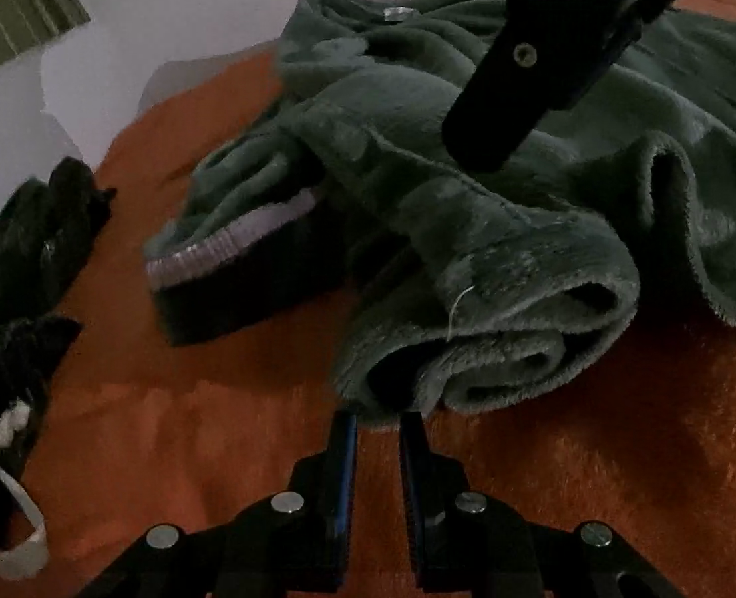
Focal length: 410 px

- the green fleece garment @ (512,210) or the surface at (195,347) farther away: The surface at (195,347)
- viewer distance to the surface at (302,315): 8.5 inches
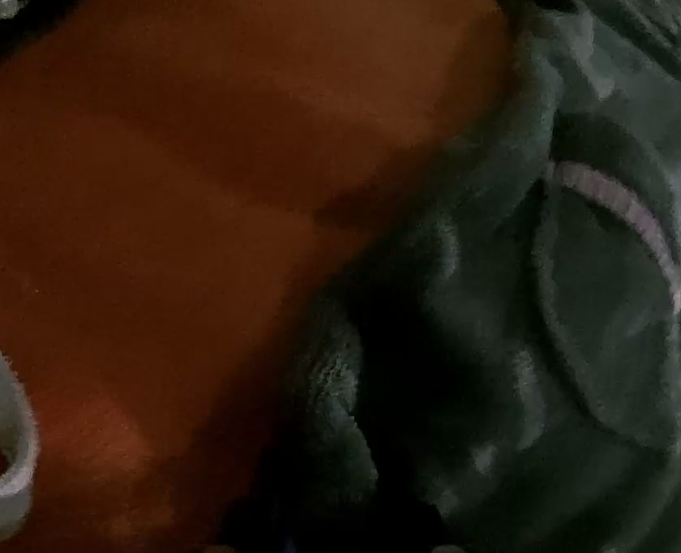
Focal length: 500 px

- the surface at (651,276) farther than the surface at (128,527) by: 2.8 inches
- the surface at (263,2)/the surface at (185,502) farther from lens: The surface at (263,2)
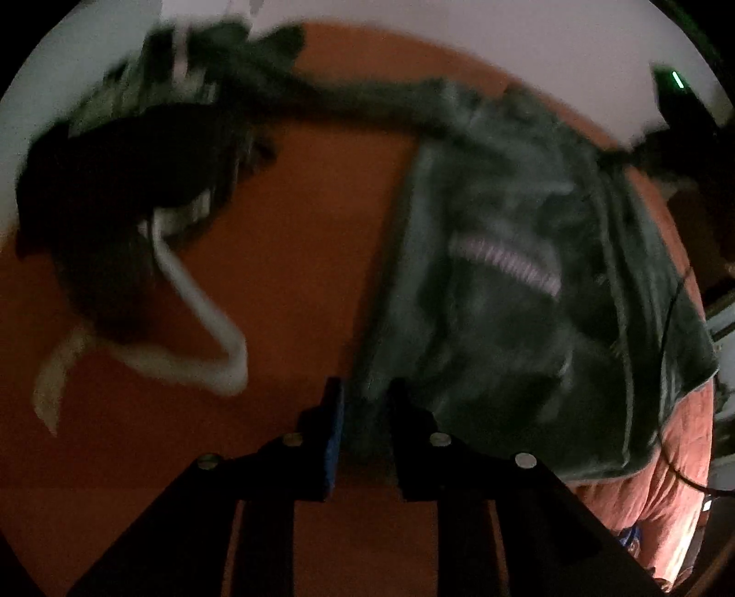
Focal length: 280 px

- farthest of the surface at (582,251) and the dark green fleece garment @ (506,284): The surface at (582,251)
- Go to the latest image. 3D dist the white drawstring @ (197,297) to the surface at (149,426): 4.3 inches
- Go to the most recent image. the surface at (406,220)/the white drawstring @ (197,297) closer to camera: The white drawstring @ (197,297)
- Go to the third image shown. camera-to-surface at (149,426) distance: 6.1 inches
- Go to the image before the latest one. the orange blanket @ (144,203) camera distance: 4.9 inches
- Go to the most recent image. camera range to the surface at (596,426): 6.8 inches
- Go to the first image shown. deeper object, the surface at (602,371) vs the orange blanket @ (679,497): The surface at (602,371)
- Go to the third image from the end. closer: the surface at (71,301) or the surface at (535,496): The surface at (535,496)
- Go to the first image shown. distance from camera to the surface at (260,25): 37.7 inches
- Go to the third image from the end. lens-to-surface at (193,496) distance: 6.6 inches
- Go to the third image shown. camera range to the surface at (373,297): 8.1 inches
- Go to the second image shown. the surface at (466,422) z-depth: 4.9 inches
